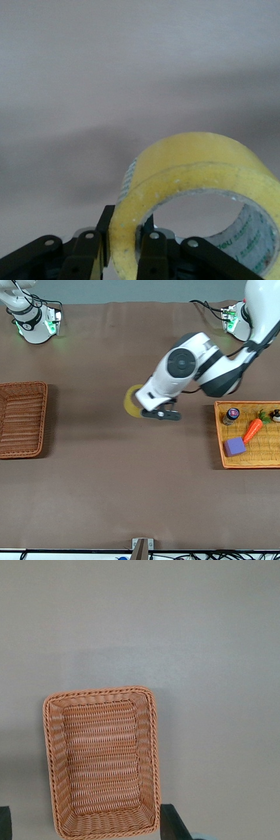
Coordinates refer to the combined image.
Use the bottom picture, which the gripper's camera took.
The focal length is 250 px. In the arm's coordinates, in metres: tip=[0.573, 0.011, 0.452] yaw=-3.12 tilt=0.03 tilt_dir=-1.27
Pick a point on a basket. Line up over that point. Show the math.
Basket: pixel (101, 692)
Where the gripper would land: (98, 727)
Offset right in the image: about 0.010 m
Offset up in the image: about 0.082 m
Image right, in the arm's axes = (cos(yaw), sin(yaw)) = (cos(-3.12), sin(-3.12)) = (-1.000, -0.022)
Image up, in the arm's axes = (-sin(yaw), cos(yaw)) = (0.022, -1.000)
Move = offset right * image right + offset up * image up = 0.010 * (-1.000, -0.022) + 0.082 * (0.022, -1.000) = (-0.008, -0.082) m
New position = tip + move = (0.573, 0.011) + (-0.008, -0.082) = (0.565, -0.071) m
Distance to move = sqrt((-0.008)^2 + (-0.082)^2) = 0.082 m
Lined up already (within 0.02 m)? 0.082 >= 0.02, so no
